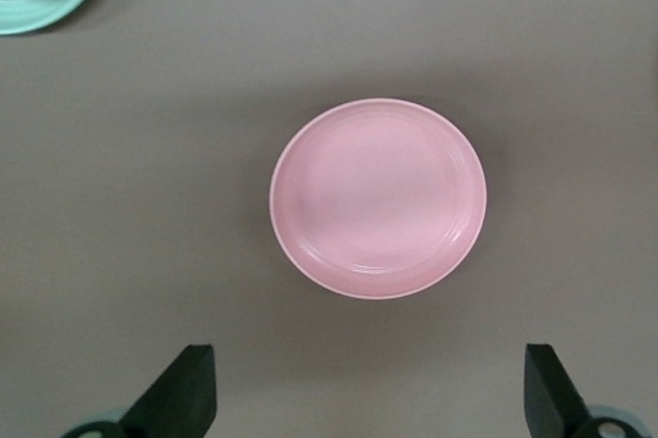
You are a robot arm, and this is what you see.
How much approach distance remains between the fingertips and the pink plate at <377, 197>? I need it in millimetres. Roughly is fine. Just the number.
343
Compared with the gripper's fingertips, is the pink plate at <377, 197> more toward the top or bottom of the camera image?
top
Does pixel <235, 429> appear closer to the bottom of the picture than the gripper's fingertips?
yes
